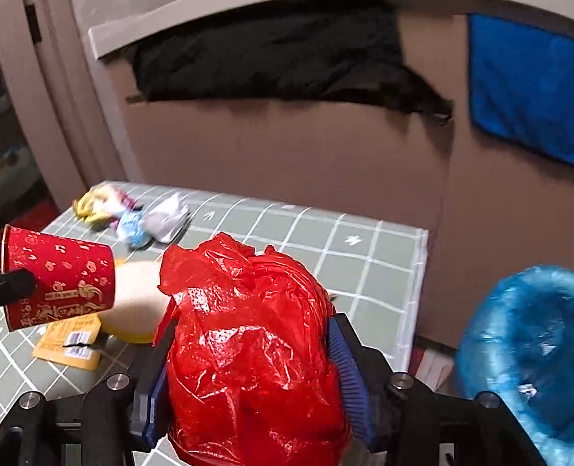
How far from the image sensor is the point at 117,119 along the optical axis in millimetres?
865

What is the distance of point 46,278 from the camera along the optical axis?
14.5 cm

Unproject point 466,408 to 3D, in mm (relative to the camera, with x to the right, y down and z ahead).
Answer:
(51, 48, 67)

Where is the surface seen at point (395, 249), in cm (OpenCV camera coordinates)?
(11.6, 1.7, 32.2)

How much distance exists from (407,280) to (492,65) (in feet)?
0.981

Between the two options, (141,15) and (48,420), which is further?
(141,15)

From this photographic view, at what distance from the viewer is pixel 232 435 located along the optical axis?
7.2 cm

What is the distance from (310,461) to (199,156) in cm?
77.5

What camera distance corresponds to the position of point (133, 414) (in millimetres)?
63

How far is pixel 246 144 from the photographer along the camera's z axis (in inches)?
25.68

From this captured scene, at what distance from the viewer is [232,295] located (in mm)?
100

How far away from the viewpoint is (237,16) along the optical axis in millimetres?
466

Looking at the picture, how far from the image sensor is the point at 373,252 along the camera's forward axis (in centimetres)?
32.1

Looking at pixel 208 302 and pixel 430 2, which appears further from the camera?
pixel 430 2

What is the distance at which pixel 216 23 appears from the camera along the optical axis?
0.494m

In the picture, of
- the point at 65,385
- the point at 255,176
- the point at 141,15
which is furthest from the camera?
the point at 141,15

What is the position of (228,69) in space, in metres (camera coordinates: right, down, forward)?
(-0.106, -0.313, 0.533)

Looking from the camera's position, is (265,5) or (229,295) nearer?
(229,295)

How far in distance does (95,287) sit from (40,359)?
0.644 feet

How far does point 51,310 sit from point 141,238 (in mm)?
222

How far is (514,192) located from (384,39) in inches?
11.53

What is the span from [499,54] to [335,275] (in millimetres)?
351

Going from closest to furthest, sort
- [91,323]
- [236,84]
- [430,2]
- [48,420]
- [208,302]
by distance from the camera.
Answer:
[48,420] < [208,302] < [91,323] < [430,2] < [236,84]
